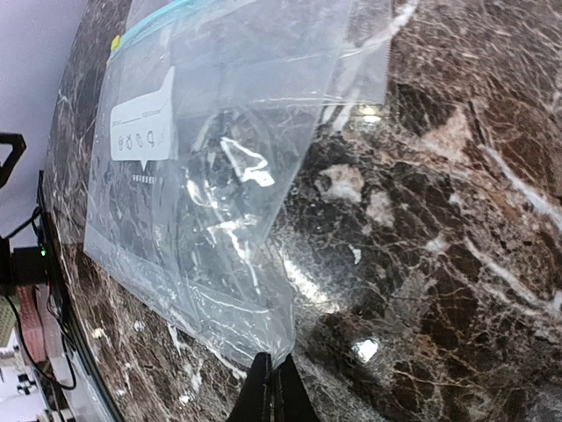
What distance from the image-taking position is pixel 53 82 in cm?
39.5

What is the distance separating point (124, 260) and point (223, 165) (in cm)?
12.2

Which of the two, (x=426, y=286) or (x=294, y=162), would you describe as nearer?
(x=426, y=286)

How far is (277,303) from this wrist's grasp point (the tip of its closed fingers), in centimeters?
2.4

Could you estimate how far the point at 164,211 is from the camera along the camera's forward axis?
155 millimetres

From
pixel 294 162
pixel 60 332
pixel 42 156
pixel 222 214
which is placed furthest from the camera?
pixel 42 156

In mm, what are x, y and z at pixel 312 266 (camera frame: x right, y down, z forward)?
(13, 19, 100)

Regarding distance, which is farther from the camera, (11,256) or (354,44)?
(11,256)

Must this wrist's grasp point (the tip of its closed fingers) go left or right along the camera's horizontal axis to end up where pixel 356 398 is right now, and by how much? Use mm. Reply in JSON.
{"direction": "right", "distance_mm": 29}

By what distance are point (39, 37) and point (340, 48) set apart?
1.698ft

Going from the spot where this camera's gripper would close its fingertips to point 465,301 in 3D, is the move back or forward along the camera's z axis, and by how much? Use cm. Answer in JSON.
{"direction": "back", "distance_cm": 2.5}

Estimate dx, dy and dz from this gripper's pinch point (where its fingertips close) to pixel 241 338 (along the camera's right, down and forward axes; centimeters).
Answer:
(-1.4, 0.3, 2.9)

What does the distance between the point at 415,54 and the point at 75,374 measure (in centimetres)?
58.3

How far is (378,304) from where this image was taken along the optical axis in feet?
0.280

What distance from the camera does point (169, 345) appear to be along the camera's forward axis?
0.162 m

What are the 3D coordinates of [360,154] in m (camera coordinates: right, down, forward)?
(0.027, -0.017, 0.088)

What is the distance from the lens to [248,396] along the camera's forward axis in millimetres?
66

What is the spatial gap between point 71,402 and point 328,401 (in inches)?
28.22

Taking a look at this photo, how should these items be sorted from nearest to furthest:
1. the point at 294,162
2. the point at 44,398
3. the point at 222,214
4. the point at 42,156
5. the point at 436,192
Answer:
the point at 436,192, the point at 294,162, the point at 222,214, the point at 42,156, the point at 44,398

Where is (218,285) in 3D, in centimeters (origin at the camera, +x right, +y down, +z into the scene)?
(-2.4, 3.3, 12.9)

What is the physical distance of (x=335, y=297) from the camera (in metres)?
0.095

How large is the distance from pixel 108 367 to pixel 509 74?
363 millimetres

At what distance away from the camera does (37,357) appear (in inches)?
25.22

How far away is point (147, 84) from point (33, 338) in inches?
33.44

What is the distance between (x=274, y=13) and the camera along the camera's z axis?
0.344ft

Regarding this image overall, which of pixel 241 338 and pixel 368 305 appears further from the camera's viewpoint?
pixel 241 338

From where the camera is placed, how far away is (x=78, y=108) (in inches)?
11.10
